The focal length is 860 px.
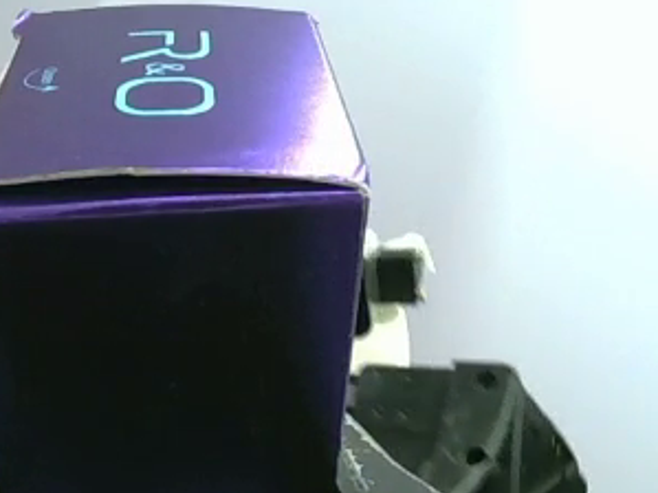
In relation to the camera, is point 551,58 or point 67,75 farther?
point 551,58

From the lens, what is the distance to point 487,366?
12.32 inches

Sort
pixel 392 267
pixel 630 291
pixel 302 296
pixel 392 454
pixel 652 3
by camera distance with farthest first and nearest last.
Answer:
pixel 652 3 → pixel 630 291 → pixel 392 267 → pixel 392 454 → pixel 302 296

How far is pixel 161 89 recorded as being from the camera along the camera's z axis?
99 millimetres

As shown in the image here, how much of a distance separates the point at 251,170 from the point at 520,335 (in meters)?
0.742

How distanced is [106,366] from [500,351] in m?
0.736

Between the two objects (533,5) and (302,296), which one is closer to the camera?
(302,296)

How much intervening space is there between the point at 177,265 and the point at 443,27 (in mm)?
843

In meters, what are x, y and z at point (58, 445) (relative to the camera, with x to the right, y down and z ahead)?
(-0.031, 0.023, 0.094)

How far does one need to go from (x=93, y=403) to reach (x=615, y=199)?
2.548ft

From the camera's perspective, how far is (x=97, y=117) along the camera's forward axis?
0.092 metres

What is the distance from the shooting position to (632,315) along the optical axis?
0.785 meters

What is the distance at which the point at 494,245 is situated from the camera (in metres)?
0.823

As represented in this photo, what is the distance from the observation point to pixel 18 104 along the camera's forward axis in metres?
0.094

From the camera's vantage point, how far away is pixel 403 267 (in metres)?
0.357

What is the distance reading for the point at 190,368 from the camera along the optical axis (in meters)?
0.092

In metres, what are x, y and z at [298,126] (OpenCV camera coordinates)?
(-0.003, -0.013, 0.093)

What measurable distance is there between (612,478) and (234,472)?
723mm

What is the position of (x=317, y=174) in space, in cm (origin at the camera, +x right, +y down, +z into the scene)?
(-0.1, -0.7, 8.4)

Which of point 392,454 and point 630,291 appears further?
point 630,291

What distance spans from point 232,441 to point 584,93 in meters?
0.803

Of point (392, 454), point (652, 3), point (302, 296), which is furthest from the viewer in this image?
point (652, 3)

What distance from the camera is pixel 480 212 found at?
0.833 metres
